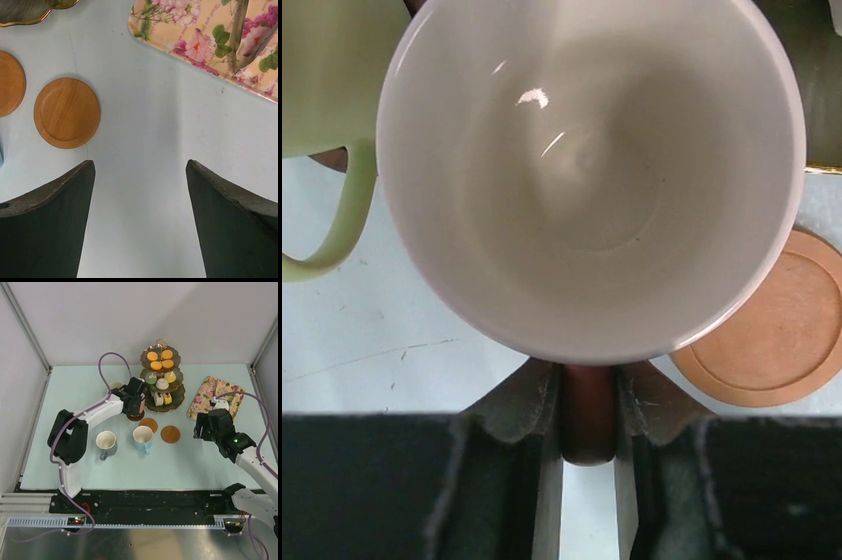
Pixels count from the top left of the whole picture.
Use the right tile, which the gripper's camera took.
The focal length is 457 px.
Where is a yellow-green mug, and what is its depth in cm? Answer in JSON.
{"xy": [290, 105], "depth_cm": 11.7}
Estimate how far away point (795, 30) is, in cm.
17.1
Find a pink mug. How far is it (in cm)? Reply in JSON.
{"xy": [591, 175], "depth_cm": 13.7}
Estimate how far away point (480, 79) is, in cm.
10.3
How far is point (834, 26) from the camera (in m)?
0.17
